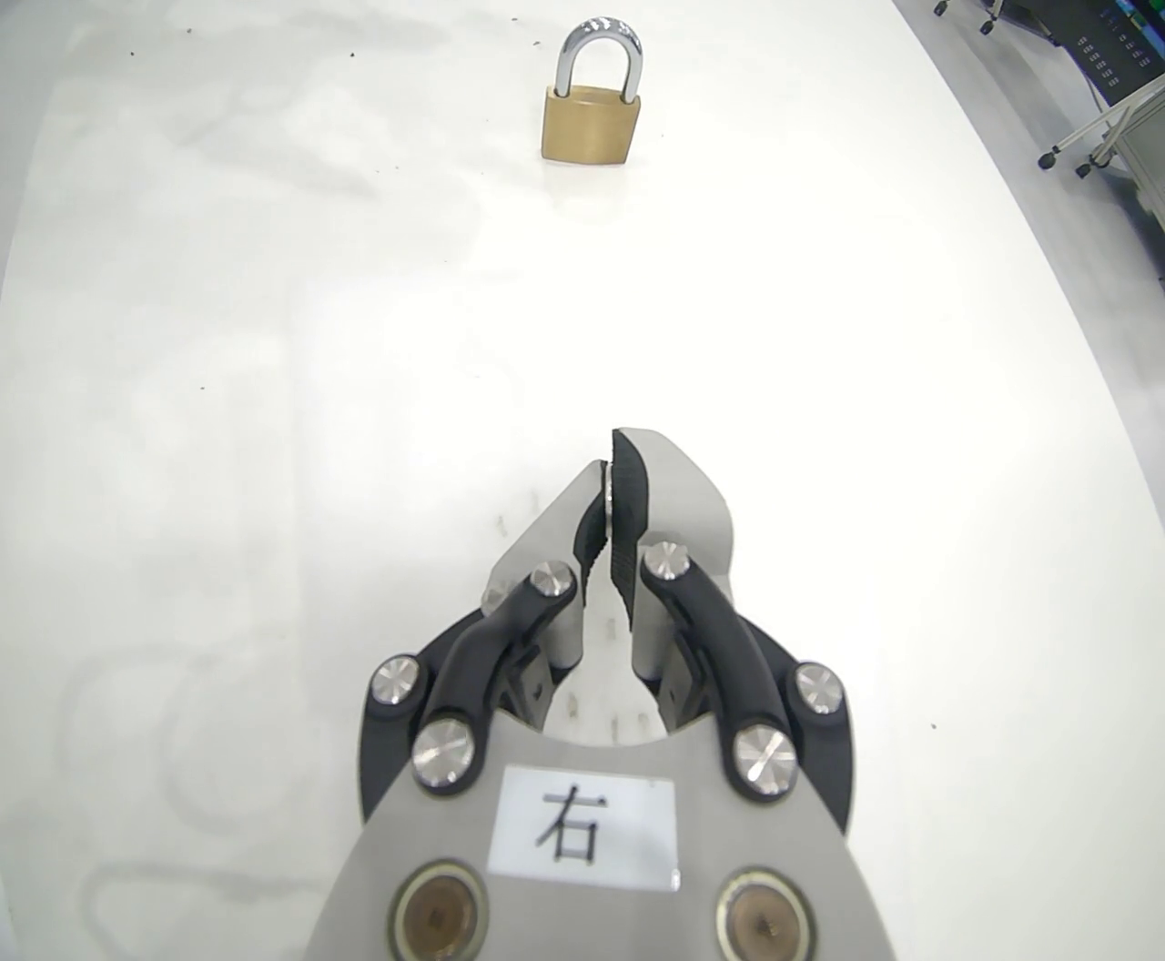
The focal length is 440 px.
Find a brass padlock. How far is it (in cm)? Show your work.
Pixel: (588, 125)
Edge pixels: (553, 85), (638, 96)
Apparent size = sqrt((638 - 553)^2 + (96 - 85)^2) = 86 px
Real size ≈ 3.9 cm
Depth = focal length * real size / apparent size = 440 * 3.9 / 86 = 20.0 cm
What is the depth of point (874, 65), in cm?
30.5
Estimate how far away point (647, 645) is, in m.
0.086
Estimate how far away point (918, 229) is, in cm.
26.0
